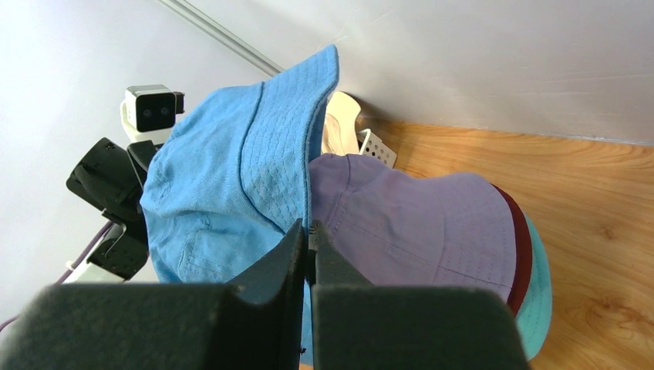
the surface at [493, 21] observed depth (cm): 26.3
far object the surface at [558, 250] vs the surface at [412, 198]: surface at [558, 250]
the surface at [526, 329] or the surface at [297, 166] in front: surface at [297, 166]
